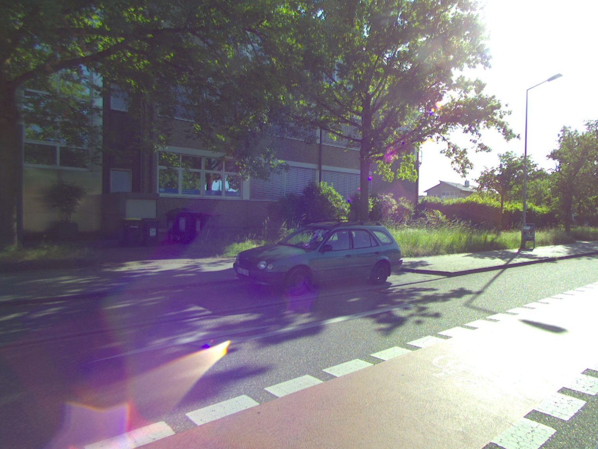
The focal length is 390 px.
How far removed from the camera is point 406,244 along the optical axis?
15267 millimetres

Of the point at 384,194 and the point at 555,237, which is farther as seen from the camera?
the point at 384,194

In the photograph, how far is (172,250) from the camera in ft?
43.1

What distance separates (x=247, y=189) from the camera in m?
22.3

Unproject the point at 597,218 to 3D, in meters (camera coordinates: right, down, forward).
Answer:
(43.37, -0.87, 53.66)

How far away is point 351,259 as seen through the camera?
8501 millimetres

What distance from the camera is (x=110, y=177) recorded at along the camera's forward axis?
18.6 meters

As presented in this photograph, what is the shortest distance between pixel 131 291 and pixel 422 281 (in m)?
6.67

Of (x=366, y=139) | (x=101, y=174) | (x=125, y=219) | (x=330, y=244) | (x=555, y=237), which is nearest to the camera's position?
(x=330, y=244)

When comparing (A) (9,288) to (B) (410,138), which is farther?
(B) (410,138)

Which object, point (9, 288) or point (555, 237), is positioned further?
point (555, 237)

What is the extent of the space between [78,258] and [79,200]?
882 centimetres

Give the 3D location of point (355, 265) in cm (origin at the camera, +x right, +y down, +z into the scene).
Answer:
(127, 88, 862)

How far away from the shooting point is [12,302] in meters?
6.62

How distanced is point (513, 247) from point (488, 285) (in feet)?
36.9

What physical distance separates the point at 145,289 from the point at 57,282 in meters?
1.67

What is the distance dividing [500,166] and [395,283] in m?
18.4

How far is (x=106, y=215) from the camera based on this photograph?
16969mm

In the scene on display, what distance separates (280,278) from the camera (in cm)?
752

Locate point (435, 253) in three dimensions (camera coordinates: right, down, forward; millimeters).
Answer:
(5459, 1101, 15211)

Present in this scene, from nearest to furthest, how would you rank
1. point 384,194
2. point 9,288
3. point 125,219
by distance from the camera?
point 9,288
point 125,219
point 384,194

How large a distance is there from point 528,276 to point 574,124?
2683 cm

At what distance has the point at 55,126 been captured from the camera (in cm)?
1448
